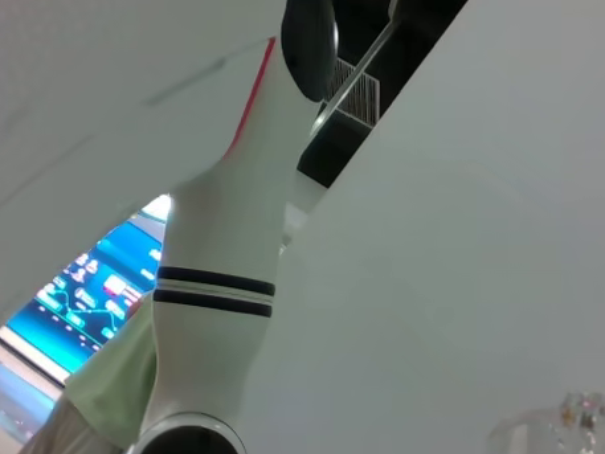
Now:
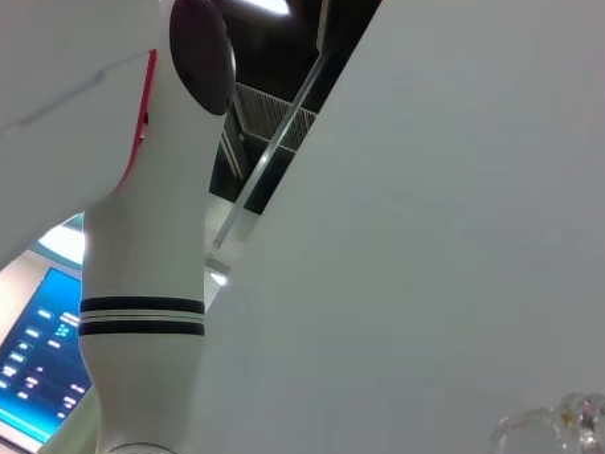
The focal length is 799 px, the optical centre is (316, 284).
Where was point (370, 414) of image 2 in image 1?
[411, 407]
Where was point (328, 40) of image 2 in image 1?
[402, 6]
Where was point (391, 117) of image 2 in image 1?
[472, 110]
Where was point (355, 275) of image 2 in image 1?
[414, 267]
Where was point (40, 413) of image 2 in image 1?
[69, 342]
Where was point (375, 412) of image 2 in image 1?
[416, 405]
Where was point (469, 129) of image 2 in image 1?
[550, 133]
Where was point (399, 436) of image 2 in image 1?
[437, 432]
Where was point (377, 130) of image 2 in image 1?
[456, 122]
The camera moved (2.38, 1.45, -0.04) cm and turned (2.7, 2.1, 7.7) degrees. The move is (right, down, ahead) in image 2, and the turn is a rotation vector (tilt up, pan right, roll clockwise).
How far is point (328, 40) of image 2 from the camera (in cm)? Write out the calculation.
Same point in image 1: (402, 6)
Lens distortion: small
With the camera's turn undone = (402, 6) rotated by (-2.7, -2.1, -7.7) degrees = (337, 41)
Disparity in x = 337 - 328 = 9 px, too small to triangulate
Estimated depth ≈ 258.4 cm
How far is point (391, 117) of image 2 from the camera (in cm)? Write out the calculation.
Same point in image 1: (472, 110)
Lens distortion: small
With the camera's turn undone = (472, 110) rotated by (-2.7, -2.1, -7.7) degrees = (419, 133)
Disparity in x = 419 - 391 = 28 px
Pixels from centre = 419 - 316 = 103 px
Depth = (focal length · move right - pixels from centre · move ahead) / disparity = (799 · 2.38 - 103 · (-0.04)) / 28 = (1901.62 - (-4.12)) / 28 = 1905.74 / 28 = 68.1 cm
